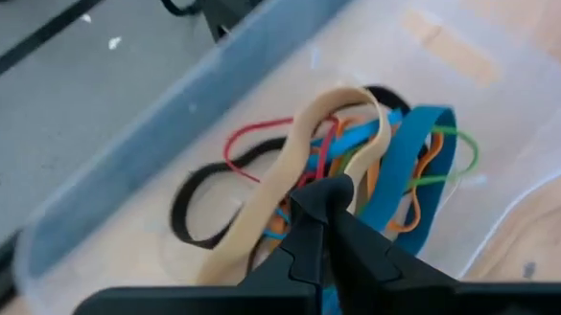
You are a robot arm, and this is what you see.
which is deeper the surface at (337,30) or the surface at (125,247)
surface at (337,30)

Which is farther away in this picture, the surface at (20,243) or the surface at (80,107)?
surface at (80,107)

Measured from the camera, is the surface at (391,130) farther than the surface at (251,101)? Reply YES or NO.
NO

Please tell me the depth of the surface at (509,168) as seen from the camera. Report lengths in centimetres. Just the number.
19.0

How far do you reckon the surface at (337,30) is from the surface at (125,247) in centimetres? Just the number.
19.8

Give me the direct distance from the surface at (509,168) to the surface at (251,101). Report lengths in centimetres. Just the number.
17.1

